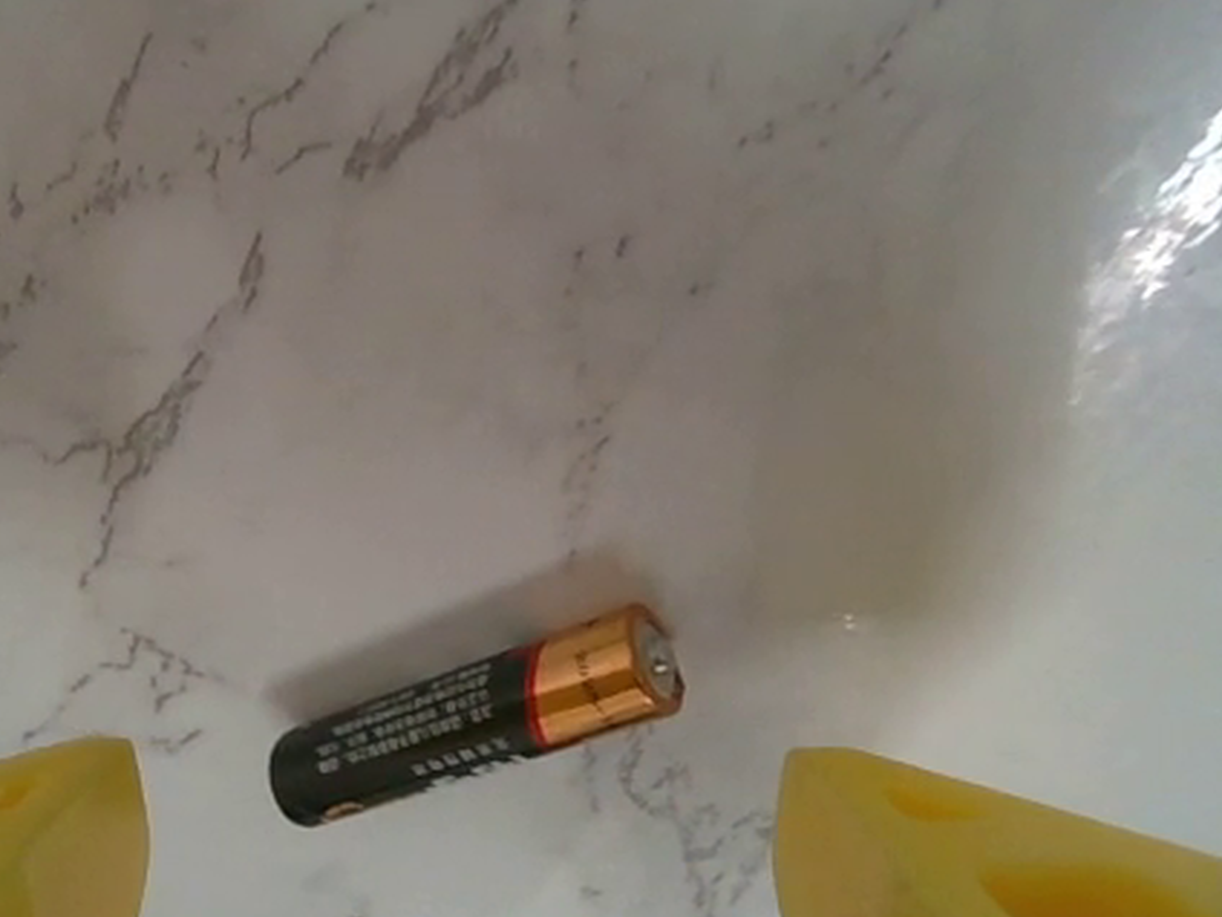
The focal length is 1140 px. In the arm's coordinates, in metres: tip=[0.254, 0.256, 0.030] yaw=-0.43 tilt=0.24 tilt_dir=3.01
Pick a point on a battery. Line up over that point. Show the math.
Battery: at (606, 673)
Where the gripper would land: (490, 707)
Gap right in the picture ≈ 0.010 m
Gap up in the picture ≈ 0.006 m
Picture right, in the arm's axes = (cos(yaw), sin(yaw)) = (cos(-0.43), sin(-0.43)) = (0.909, -0.417)
Picture up, in the arm's axes = (-sin(yaw), cos(yaw)) = (0.417, 0.909)
Move = gap right * picture right + gap up * picture up = 0.010 * (0.909, -0.417) + 0.006 * (0.417, 0.909) = (0.012, 0.001) m
Target = tip + move = (0.254, 0.256) + (0.012, 0.001) = (0.266, 0.257) m
Length of the move = sqrt(0.012^2 + 0.001^2) = 0.012 m
Already lined up (within 0.02 m)? 0.012 < 0.02, so yes
